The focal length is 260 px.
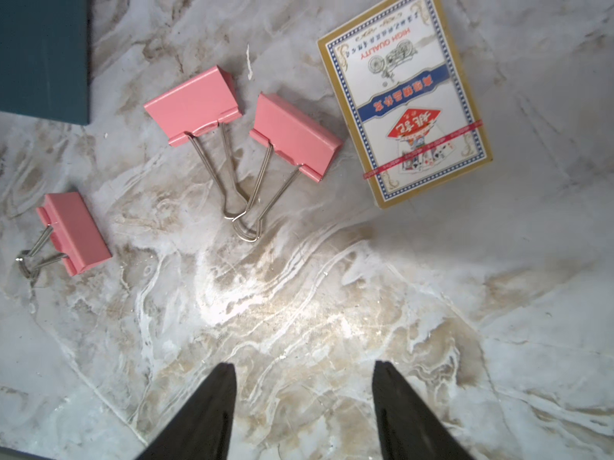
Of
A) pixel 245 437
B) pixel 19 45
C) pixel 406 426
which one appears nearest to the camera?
pixel 406 426

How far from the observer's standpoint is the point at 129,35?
6.43 inches

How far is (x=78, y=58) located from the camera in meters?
0.160

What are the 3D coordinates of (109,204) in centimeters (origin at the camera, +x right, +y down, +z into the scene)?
(-14.1, -1.7, 18.4)

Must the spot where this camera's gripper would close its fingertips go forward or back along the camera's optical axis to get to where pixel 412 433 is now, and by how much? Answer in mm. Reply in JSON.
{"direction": "back", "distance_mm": 31}

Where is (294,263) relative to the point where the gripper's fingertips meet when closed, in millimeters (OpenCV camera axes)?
(-8, -30, 74)

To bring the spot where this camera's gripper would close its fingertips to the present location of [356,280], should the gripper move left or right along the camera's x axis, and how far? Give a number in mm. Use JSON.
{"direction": "right", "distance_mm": 32}

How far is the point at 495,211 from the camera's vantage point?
148mm

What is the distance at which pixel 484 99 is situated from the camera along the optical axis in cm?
14.0

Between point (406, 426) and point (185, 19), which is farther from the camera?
point (185, 19)

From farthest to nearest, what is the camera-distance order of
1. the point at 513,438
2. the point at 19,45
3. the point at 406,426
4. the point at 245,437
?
the point at 245,437, the point at 513,438, the point at 19,45, the point at 406,426

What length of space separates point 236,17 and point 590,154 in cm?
20.9

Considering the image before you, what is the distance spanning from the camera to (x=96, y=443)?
22.0cm

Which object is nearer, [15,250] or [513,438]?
[513,438]

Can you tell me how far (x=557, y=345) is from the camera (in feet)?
0.506

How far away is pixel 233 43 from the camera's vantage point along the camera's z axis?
155 millimetres

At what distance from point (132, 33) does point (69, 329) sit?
8.32 inches

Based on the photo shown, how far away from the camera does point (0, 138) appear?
18.9 centimetres

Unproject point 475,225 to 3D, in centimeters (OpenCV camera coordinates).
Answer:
(9.8, -0.3, 15.1)

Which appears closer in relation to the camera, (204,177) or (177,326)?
(204,177)

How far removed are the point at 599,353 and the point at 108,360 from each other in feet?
1.096

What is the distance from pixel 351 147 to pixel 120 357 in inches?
8.95

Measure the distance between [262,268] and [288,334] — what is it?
1.84 inches

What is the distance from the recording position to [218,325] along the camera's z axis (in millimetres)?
185

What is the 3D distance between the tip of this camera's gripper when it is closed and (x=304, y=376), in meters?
0.097

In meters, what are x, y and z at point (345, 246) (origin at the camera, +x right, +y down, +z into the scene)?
(0.024, 0.010, 0.163)

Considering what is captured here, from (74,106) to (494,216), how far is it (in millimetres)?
264
